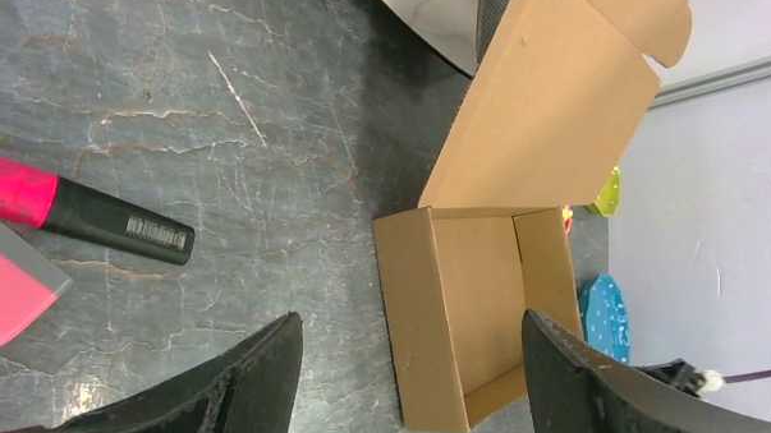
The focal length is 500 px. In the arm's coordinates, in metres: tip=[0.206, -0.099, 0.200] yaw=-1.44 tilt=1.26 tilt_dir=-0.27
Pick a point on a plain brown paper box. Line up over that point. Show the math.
Plain brown paper box: at (564, 87)
Going straight down, the gripper lands at: (138, 339)
Offset right in the picture ~ 0.266 m
Offset up in the picture ~ 0.216 m
Picture right, in the arm's axes = (cos(yaw), sin(yaw)) = (cos(-1.44), sin(-1.44)) = (0.130, -0.991)
Picture up, in the arm's axes = (-sin(yaw), cos(yaw)) = (0.991, 0.130)
Move = offset right * picture right + offset up * picture up = 0.266 * (0.130, -0.991) + 0.216 * (0.991, 0.130) = (0.249, -0.236) m
Target = tip + move = (0.206, -0.099) + (0.249, -0.236) = (0.455, -0.335) m
Distance to move = sqrt(0.249**2 + (-0.236)**2) = 0.343 m
Lined up before moving (within 0.02 m)? 0.343 >= 0.02, so no
